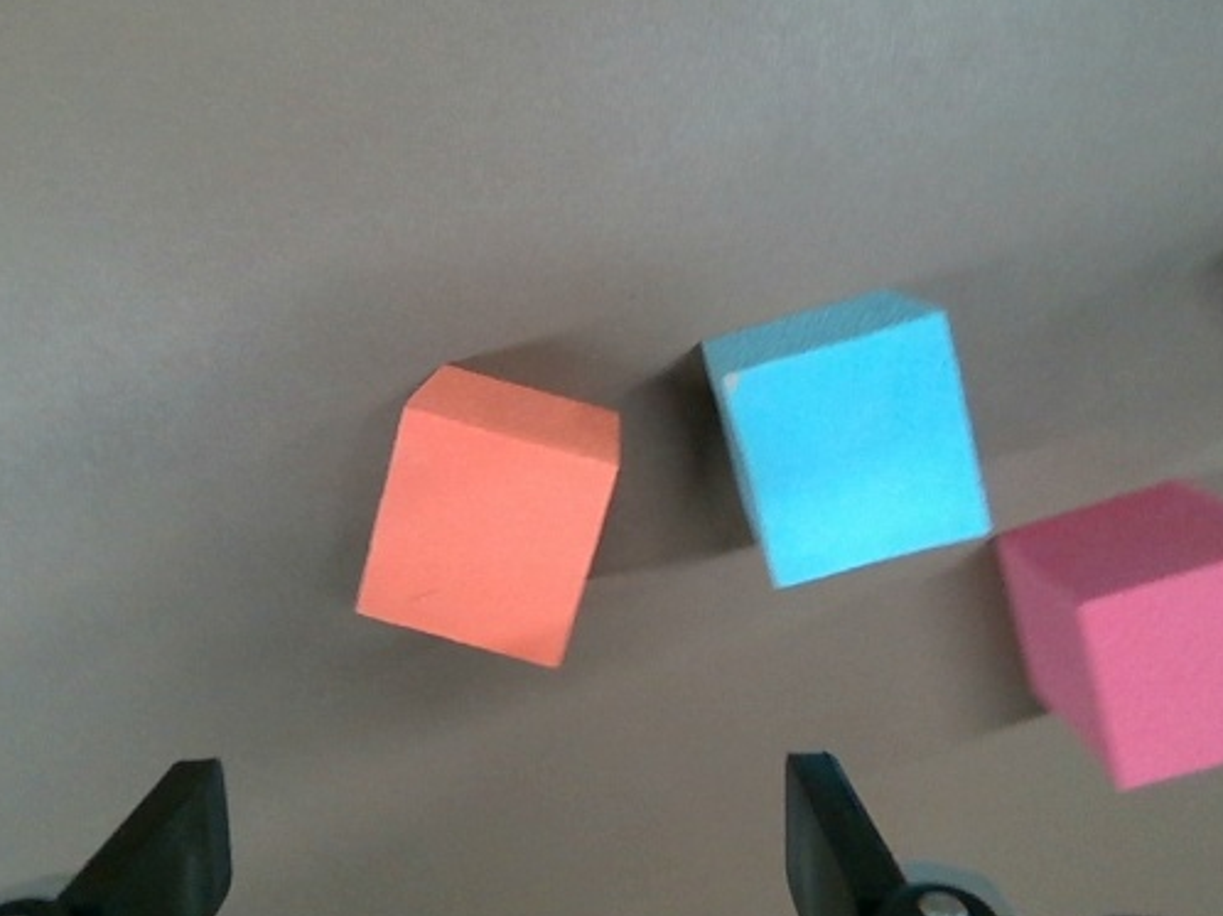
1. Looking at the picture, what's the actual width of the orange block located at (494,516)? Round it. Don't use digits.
six centimetres
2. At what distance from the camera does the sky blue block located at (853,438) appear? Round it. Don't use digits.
twenty-five centimetres
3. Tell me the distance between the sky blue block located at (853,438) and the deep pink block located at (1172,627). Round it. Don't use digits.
ten centimetres
